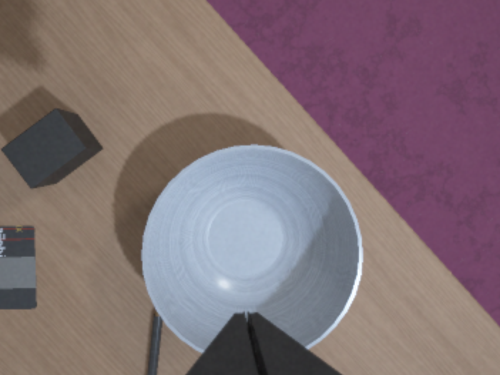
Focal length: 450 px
[request] Based on the wrist camera, what up or down move of the end effector aligns it with the block, in cm?
[reply] 5.1 centimeters up.
[request] Can you tell me the distance from the gripper's fingers to the card, in cm?
[reply] 39.5 centimeters.
[request] Need to align with the pen: what's my horizontal and vertical correction, in cm?
[reply] 7.1 centimeters to the left and 17.2 centimeters down.
[request] How does the arm need to move the fingertips, in the gripper frame, to reach point column 77, row 340, in cm?
[reply] 15.0 centimeters to the left, 14.8 centimeters down and 32.0 centimeters forward.
